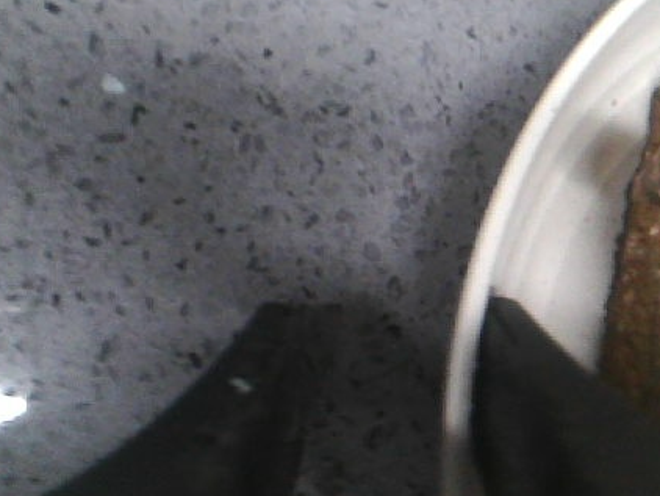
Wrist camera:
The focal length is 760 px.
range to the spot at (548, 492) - 8 cm.
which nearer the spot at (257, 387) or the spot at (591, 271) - The spot at (257, 387).
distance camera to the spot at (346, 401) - 13 cm.
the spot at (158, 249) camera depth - 12 cm.
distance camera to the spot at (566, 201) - 14 cm.
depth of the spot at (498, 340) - 10 cm.
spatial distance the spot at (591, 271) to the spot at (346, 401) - 5 cm.
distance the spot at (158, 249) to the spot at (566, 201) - 7 cm.
